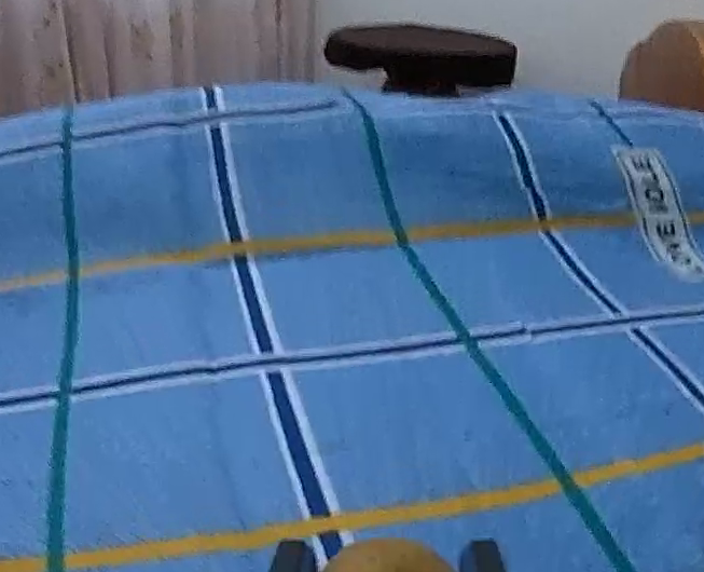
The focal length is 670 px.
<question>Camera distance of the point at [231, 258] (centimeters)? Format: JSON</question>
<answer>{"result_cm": 30.0}</answer>
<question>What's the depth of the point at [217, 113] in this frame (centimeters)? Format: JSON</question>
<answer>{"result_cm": 33.1}</answer>
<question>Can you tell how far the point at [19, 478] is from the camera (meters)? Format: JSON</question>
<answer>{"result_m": 0.187}</answer>
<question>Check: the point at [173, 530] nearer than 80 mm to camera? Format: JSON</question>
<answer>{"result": false}</answer>
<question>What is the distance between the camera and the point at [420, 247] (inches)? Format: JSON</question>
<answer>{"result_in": 12.4}</answer>
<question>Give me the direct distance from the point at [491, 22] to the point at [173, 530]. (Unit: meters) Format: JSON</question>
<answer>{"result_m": 2.447}</answer>
